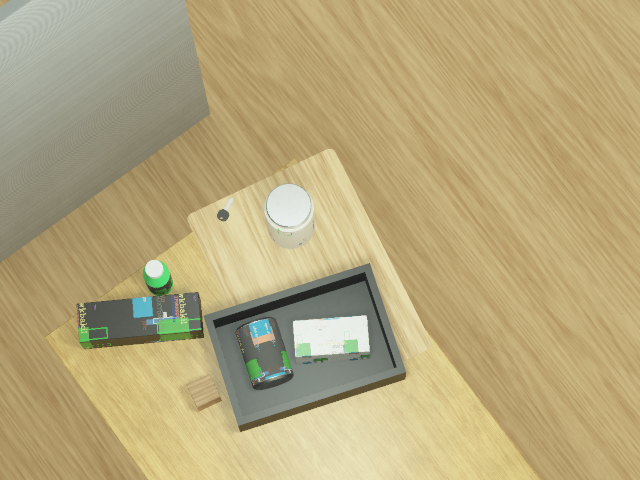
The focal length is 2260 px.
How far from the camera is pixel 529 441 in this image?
15.007ft

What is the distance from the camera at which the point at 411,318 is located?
3940mm

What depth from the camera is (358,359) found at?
3916mm

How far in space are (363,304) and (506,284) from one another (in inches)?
30.32

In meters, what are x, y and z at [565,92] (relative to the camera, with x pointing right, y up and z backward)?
(0.515, 0.310, -4.742)

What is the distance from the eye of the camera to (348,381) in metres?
3.913

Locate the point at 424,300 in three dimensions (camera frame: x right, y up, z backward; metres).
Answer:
(0.215, -0.124, -4.645)

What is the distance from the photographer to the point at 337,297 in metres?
3.948

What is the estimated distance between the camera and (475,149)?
185.70 inches

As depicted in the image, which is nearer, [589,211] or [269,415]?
[269,415]

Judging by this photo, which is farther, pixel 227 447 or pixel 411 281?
pixel 411 281

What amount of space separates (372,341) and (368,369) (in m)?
0.050

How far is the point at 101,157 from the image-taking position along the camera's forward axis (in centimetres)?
451.6

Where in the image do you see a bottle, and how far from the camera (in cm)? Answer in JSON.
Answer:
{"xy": [157, 277], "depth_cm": 384.8}

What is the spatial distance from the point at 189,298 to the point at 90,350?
0.205 meters

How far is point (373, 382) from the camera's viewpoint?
383.9 cm

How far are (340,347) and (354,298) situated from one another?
0.421ft
